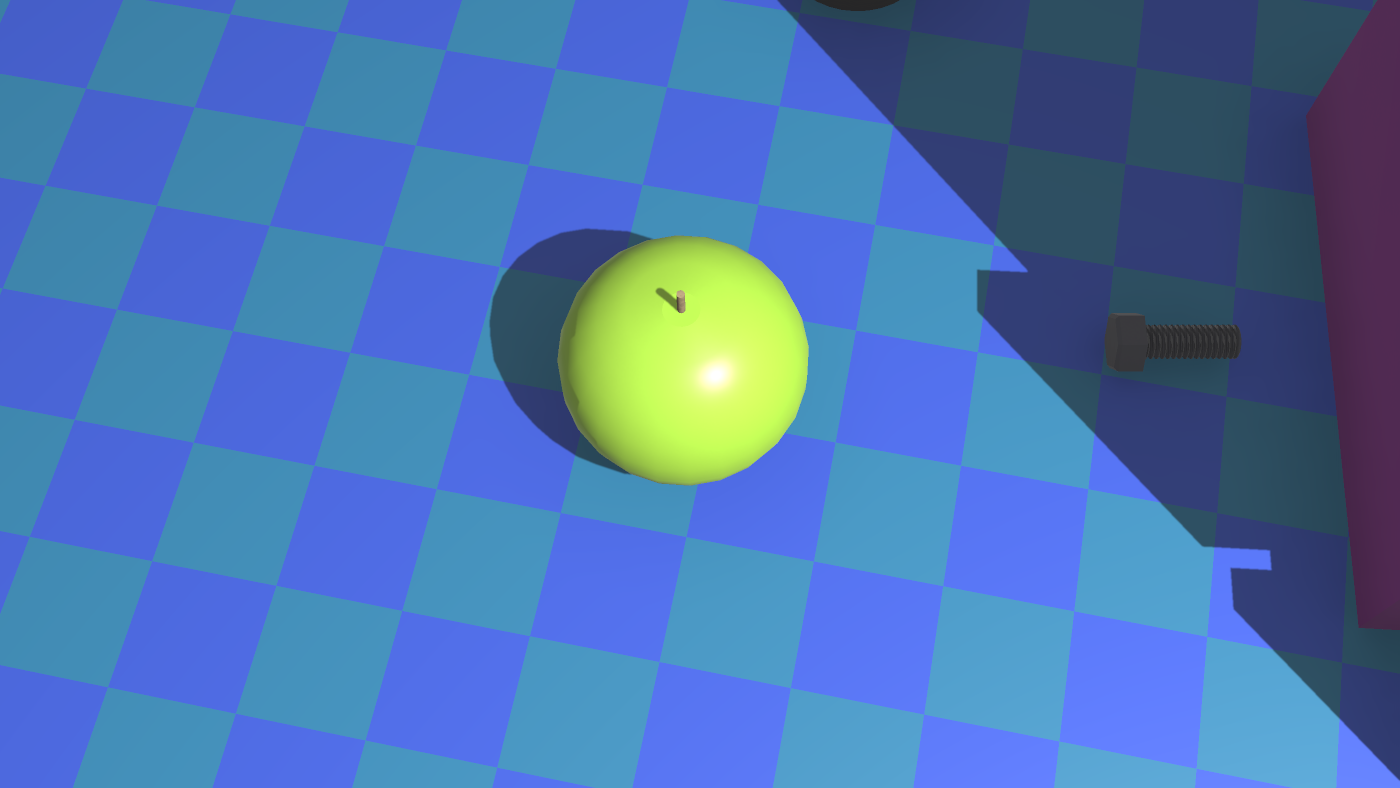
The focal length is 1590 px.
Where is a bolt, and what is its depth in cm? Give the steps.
Location: (1165, 341)
Edge pixels: (1105, 342), (1240, 342)
Apparent size = 1240 - 1105 = 135 px
True size ≈ 4.5 cm
Distance = focal length × true size / apparent size = 1590 × 4.5 / 135 = 53.0 cm
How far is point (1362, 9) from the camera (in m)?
0.60
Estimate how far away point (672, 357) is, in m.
0.47
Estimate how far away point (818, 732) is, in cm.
49.7
